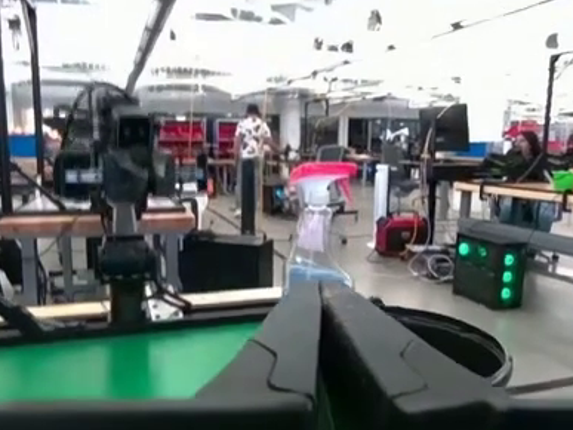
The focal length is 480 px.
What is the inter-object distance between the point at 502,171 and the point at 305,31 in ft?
8.862

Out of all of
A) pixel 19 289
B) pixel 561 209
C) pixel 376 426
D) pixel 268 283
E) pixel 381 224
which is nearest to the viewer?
pixel 376 426

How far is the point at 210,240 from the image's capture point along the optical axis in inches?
102.03

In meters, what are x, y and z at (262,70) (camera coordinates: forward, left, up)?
(5.444, 0.275, 1.628)

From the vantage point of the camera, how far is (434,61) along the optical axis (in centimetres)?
522.3

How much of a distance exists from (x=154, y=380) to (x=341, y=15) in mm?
5359

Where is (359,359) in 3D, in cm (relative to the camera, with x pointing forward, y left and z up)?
(7.1, -1.1, -2.1)

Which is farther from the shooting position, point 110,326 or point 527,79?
point 527,79

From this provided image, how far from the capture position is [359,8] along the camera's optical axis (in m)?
5.282

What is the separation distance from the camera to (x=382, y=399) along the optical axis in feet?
0.201

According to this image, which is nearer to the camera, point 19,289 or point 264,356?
point 264,356

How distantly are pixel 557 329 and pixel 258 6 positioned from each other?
4.253m

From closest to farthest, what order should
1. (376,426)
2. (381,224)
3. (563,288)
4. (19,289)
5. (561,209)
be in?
(376,426) → (19,289) → (561,209) → (563,288) → (381,224)

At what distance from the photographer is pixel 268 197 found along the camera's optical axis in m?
5.852

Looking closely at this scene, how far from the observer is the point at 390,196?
16.201ft

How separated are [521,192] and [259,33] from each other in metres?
3.331

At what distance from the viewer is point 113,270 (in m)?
0.707

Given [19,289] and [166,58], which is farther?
[166,58]

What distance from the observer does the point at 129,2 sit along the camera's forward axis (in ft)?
16.381

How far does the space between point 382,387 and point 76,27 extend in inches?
225.62

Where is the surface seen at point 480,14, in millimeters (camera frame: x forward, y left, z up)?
(4992, -1968, 2041)

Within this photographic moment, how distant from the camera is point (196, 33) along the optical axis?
527.3cm

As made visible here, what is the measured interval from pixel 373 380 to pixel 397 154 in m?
5.305
